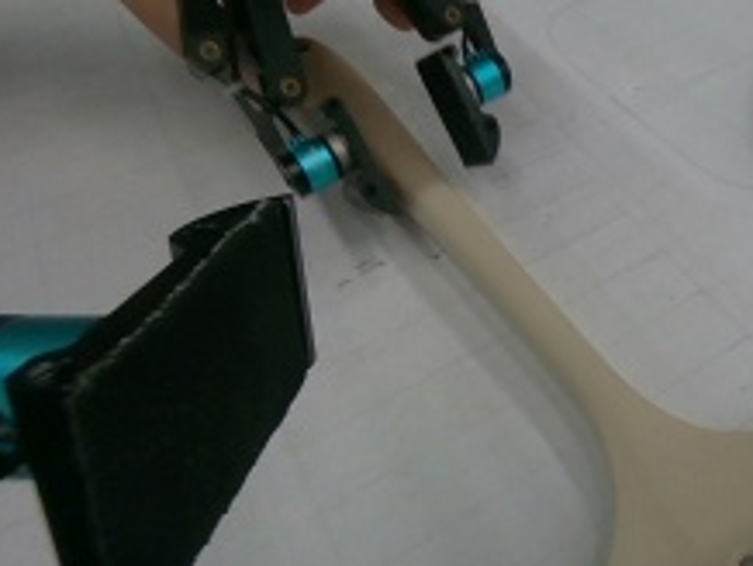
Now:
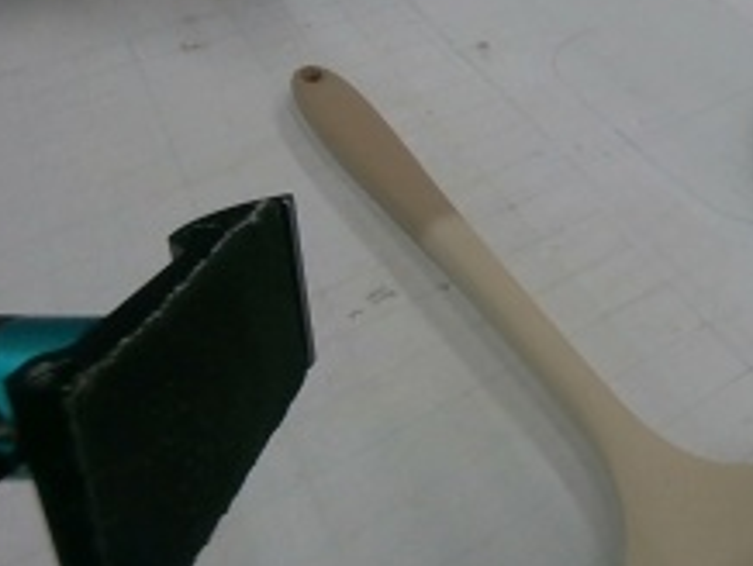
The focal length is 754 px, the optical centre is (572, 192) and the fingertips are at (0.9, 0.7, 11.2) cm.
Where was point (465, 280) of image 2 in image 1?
[457, 251]
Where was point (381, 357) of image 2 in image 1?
[369, 326]
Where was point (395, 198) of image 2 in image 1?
[386, 169]
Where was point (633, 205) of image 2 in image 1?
[629, 173]
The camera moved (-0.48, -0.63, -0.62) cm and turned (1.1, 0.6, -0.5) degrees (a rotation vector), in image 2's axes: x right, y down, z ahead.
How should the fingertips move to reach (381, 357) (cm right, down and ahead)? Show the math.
Match in image 1: (369, 326)
Lens distortion: small
Without the rotation = (369, 326) rotated by (-1.1, -0.6, 0.5) degrees = (359, 340)
Disparity in x = 359 - 381 = -22 px
Pixels from centre = 359 - 572 = -213 px
Depth = (focal length * move right - pixels from centre * move ahead) / disparity = (754 * (-0.48) - (-213) * (-0.62)) / (-22) = (-361.92 - 132.06) / (-22) = -493.98 / (-22) = 22.5 cm
Right of the camera = (x - centre x) * depth / focal length = (381 - 572) * 22.5 / 754 = -5.7 cm
Down from the camera = (y - centre y) * depth / focal length = (357 - 192) * 22.5 / 754 = 4.9 cm
From the fingertips = (right, down, depth) - fingertips = (-5.7, 4.9, 22.5) - (0.9, 0.7, 11.2) = (-6.6, 4.2, 11.3) cm
Would closing now pinch that exact spot? no
